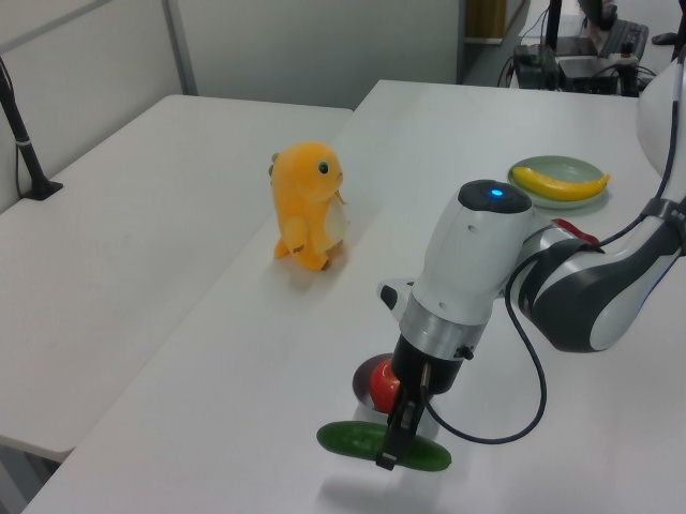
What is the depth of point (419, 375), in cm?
69.4
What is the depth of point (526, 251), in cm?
66.4
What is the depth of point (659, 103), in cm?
67.5
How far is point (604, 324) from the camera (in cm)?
60.9
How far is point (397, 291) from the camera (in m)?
0.715
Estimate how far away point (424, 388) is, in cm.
69.9
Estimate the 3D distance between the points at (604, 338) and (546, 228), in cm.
12.8
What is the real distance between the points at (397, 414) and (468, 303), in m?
0.168
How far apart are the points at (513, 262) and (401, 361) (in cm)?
16.3
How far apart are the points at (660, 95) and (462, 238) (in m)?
0.269
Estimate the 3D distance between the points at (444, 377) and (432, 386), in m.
0.016
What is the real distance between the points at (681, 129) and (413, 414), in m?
0.402
